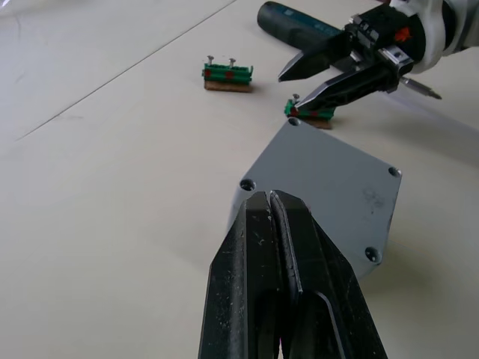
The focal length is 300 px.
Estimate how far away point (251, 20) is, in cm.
39.5
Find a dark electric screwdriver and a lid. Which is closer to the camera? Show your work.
Dark electric screwdriver: at (299, 26), depth ≈ 34.6 cm
Lid: at (329, 188), depth ≈ 15.8 cm
Depths: 15.8 < 34.6
Closer to the camera: lid
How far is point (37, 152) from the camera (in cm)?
21.0
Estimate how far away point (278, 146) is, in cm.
16.8
